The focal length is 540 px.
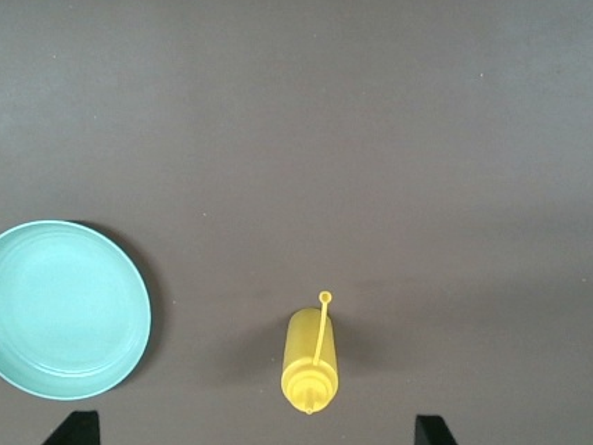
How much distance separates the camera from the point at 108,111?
1.811 ft

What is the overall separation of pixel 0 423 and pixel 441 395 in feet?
1.659

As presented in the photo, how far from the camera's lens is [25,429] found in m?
0.612

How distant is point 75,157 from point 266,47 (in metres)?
0.229

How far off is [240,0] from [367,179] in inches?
8.63

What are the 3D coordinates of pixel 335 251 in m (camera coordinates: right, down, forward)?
(0.042, 0.031, 0.570)

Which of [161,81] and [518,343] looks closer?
[161,81]

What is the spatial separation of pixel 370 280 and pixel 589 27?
1.098 feet

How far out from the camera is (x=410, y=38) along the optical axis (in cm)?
53.5

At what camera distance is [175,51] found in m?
0.541

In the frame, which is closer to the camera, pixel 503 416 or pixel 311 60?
pixel 311 60

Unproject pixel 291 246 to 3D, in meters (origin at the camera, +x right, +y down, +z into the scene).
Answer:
(-0.005, 0.025, 0.570)

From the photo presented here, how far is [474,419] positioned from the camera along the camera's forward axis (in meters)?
0.597

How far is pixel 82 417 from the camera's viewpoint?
141 millimetres

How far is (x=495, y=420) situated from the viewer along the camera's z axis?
0.597 metres

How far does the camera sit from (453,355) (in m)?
0.585
